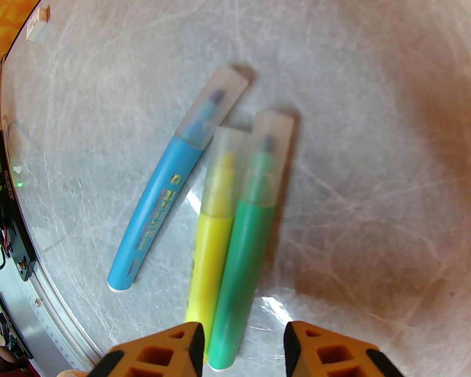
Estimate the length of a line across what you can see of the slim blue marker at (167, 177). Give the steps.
True span ≈ 1.5 cm
Endpoints: (154, 169), (182, 186)
Span in the image = √((182 − 154)² + (186 − 169)²) = 33 px
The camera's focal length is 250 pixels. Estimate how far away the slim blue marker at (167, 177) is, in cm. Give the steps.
Depth = focal length × true span / span in the image = 250 × 1.5 / 33 = 11.4 cm
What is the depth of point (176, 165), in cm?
10.3
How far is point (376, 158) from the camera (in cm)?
9.0
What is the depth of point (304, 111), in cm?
9.6
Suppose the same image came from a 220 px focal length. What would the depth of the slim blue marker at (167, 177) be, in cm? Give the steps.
Depth = focal length × true span / span in the image = 220 × 1.5 / 33 = 10.0 cm
